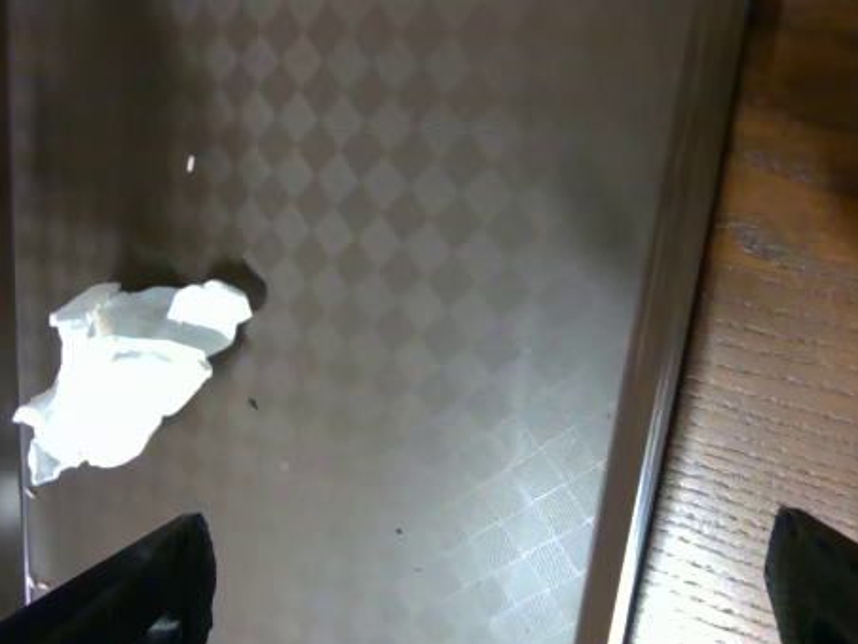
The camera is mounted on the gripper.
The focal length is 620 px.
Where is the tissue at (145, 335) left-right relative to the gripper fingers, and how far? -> 13 cm left
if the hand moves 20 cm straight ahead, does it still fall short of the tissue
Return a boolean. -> False
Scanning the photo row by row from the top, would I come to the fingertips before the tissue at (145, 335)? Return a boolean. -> False
